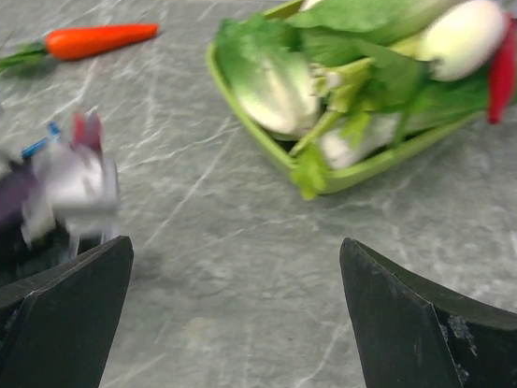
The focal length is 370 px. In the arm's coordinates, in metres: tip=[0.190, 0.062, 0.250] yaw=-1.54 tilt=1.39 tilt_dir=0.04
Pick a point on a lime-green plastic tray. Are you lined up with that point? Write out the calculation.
Lime-green plastic tray: at (338, 179)
Spot straight below the gripper: (260, 342)
Gap right in the image: about 0.085 m
Gap up in the image: about 0.145 m
Image right, in the arm's axes = (cos(yaw), sin(yaw)) = (cos(-1.54), sin(-1.54)) = (0.031, -1.000)
Image up, in the arm's axes = (-sin(yaw), cos(yaw)) = (1.000, 0.031)
Move = gap right * image right + gap up * image up = 0.085 * (0.031, -1.000) + 0.145 * (1.000, 0.031) = (0.148, -0.081) m
Goal = tip + move = (0.190, 0.062) + (0.148, -0.081) = (0.338, -0.019) m
Length of the move = sqrt(0.148^2 + (-0.081)^2) = 0.169 m
Lined up (within 0.02 m)? 0.169 >= 0.02, so no
